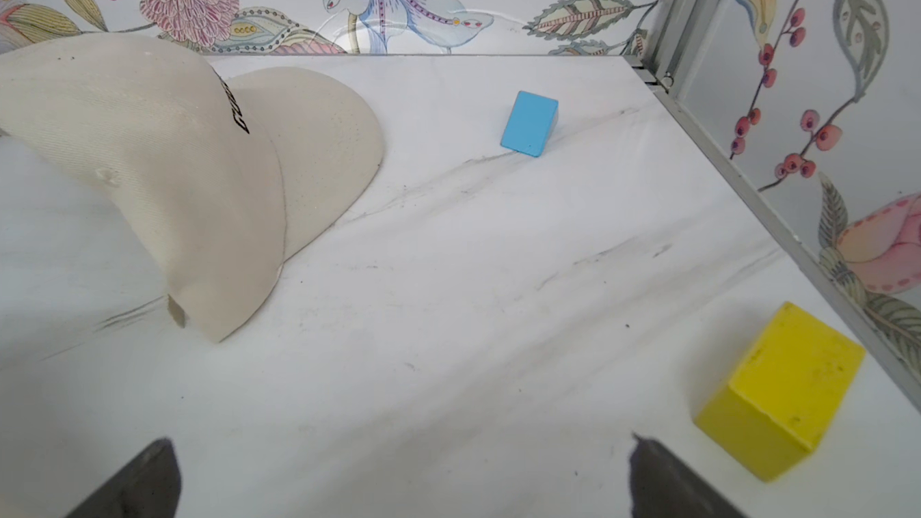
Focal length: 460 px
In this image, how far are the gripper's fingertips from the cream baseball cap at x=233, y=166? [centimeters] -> 15.9
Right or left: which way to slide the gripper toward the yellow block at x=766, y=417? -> right
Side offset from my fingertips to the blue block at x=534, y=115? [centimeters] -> right 9.0
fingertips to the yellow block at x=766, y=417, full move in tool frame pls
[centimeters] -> right 13.1 / down 4.9 / forward 5.5
